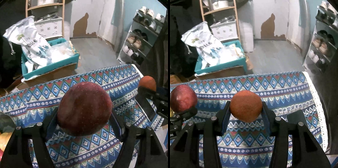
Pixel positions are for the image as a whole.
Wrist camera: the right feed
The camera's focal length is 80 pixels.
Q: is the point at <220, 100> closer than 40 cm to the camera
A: yes
